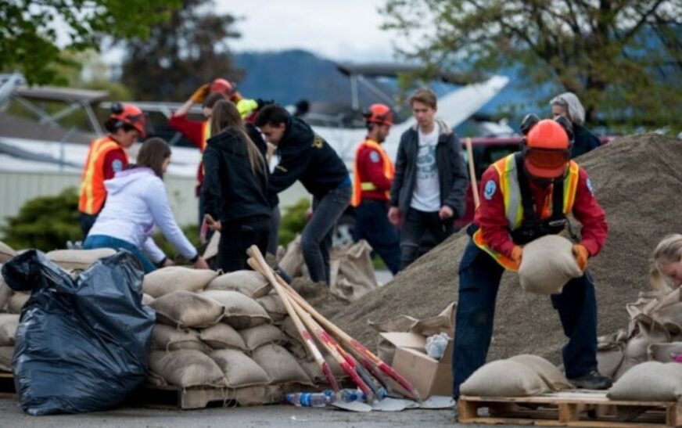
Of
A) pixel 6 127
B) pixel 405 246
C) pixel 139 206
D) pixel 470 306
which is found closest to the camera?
pixel 470 306

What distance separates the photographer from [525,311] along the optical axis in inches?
618

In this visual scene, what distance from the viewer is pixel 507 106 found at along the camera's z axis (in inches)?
1554

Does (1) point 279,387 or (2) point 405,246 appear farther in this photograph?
(2) point 405,246

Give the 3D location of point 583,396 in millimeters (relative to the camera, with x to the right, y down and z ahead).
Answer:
(1201, 904, 12410)

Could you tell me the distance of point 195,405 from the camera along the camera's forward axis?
13.7 m

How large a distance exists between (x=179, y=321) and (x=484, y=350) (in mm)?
1785

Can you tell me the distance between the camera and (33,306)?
13709mm

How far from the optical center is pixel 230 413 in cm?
1350

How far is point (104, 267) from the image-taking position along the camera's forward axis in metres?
13.9

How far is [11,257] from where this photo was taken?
1566 centimetres

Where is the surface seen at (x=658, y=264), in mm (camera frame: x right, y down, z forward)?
(1748, 275, 13744)

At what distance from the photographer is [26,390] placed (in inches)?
523

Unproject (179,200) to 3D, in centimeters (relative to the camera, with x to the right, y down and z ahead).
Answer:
(-263, -22, 4076)

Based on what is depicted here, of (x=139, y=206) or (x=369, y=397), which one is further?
(x=139, y=206)

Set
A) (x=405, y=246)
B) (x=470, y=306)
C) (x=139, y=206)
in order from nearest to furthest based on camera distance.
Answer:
(x=470, y=306)
(x=139, y=206)
(x=405, y=246)

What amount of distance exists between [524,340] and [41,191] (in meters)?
26.3

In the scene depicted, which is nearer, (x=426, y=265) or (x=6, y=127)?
(x=426, y=265)

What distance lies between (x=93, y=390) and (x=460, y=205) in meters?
7.57

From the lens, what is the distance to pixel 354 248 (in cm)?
2252

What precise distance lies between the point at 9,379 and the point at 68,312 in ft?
4.03

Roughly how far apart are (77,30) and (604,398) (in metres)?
22.6

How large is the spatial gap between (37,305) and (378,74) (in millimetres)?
38476
